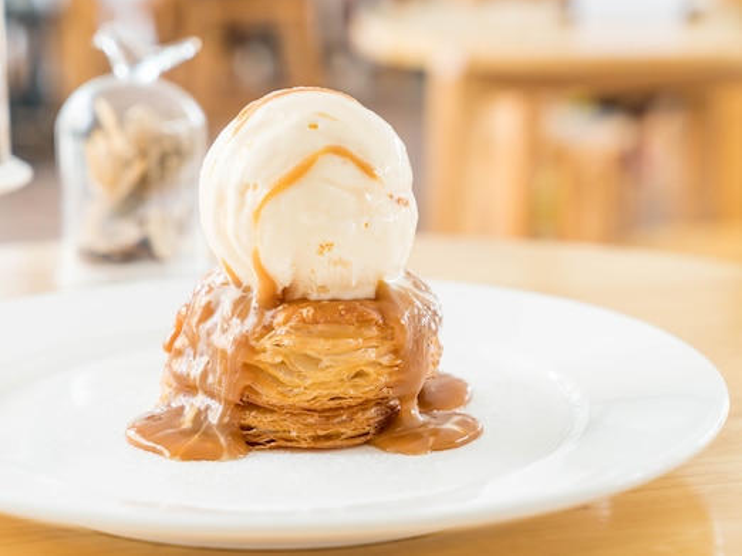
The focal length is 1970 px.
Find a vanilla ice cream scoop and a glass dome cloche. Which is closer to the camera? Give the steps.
Vanilla ice cream scoop: at (307, 196), depth ~ 57.2 cm
Glass dome cloche: at (130, 165), depth ~ 79.7 cm
Comparison: 57.2 < 79.7
Answer: vanilla ice cream scoop
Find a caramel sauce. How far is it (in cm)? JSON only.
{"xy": [235, 344], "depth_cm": 56.8}
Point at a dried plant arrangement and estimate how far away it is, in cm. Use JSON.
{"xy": [131, 185], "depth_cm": 79.5}
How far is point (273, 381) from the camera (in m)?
0.570
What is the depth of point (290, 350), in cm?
56.4
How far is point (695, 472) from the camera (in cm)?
55.0
